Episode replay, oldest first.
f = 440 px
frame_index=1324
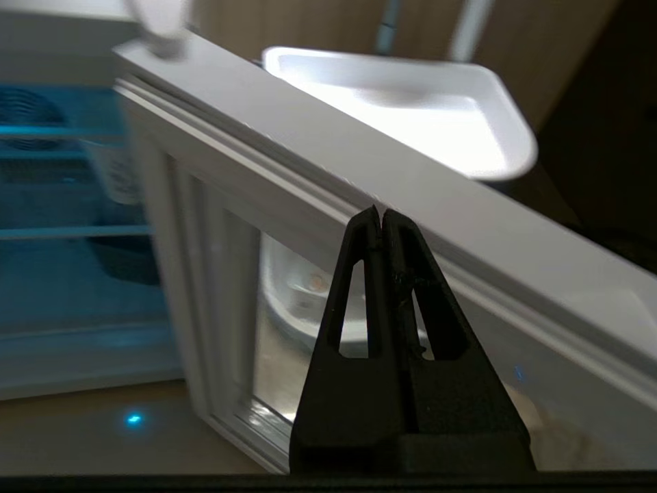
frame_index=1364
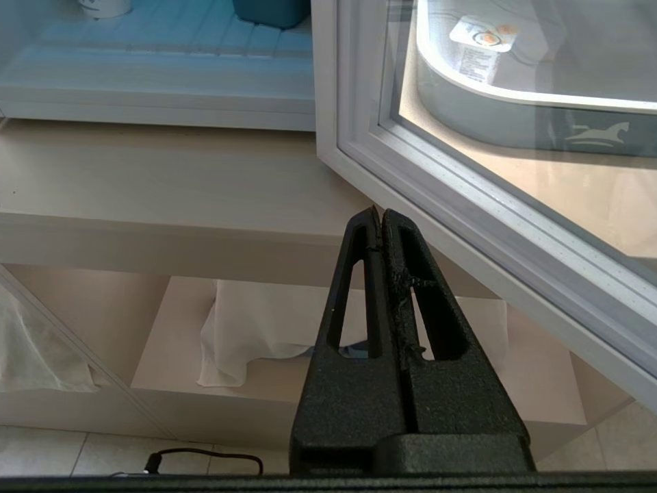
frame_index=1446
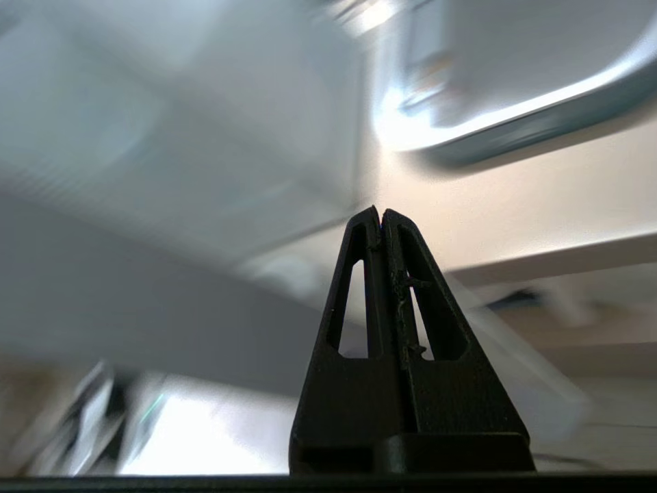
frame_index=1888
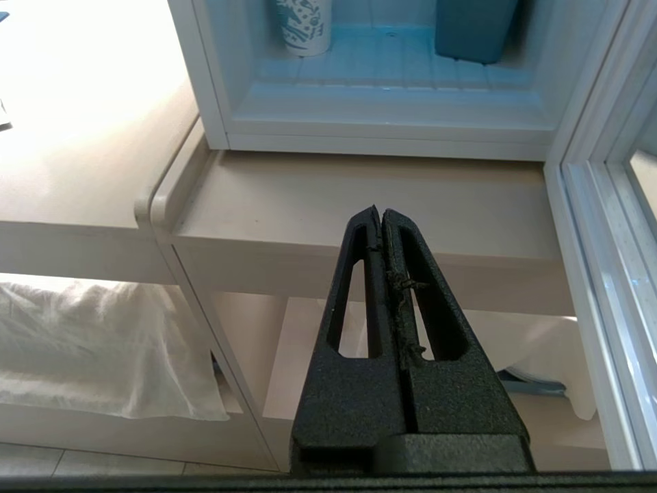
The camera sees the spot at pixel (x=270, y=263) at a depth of 0.439m.
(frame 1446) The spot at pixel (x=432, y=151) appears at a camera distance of 0.512m.
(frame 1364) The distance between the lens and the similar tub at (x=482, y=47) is 0.449m.
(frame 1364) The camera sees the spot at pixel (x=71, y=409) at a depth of 0.968m.
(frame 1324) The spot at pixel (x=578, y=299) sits 0.149m from the camera.
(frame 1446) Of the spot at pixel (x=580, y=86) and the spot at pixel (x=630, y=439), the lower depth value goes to the spot at pixel (x=580, y=86).
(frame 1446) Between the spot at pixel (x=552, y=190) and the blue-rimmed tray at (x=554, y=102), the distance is 0.085m.
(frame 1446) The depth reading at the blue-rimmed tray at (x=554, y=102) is 0.420m.
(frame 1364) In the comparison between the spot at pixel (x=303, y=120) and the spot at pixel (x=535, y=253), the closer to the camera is the spot at pixel (x=535, y=253).
